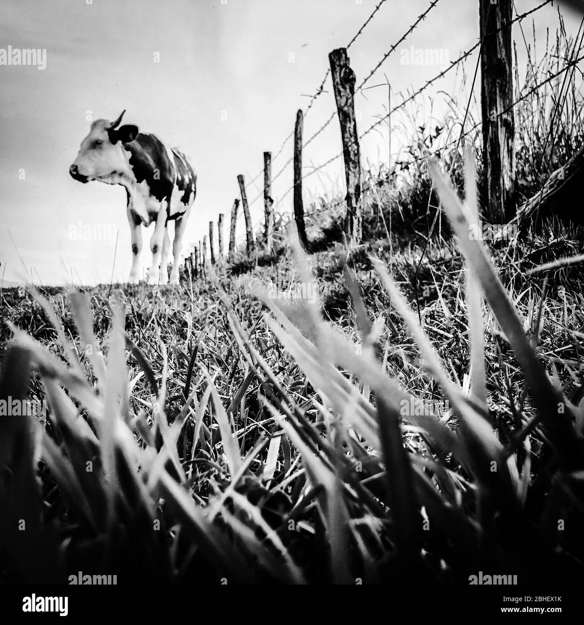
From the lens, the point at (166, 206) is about 3.71 metres away.
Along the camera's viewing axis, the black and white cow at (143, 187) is 3.54 metres out.
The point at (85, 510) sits 0.68 metres from the camera.
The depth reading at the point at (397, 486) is 0.66 metres.
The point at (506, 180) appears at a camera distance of 1.26 metres.
